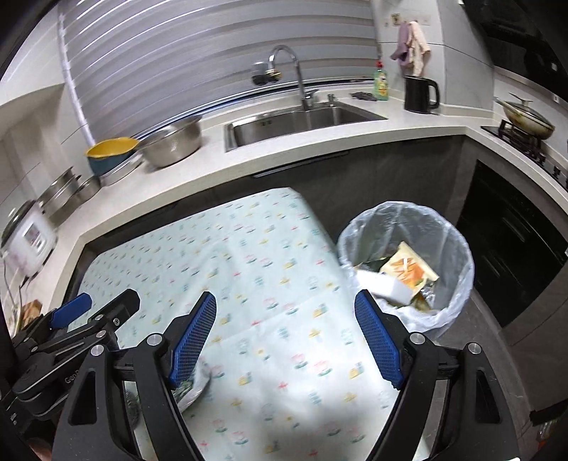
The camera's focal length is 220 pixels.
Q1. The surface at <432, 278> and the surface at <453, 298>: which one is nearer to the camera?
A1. The surface at <453, 298>

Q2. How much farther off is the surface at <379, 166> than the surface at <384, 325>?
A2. 22.4 in

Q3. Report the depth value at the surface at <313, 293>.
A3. 12.0 in

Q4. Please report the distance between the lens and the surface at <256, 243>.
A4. 15.8 in

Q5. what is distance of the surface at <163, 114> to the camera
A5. 32.8 in

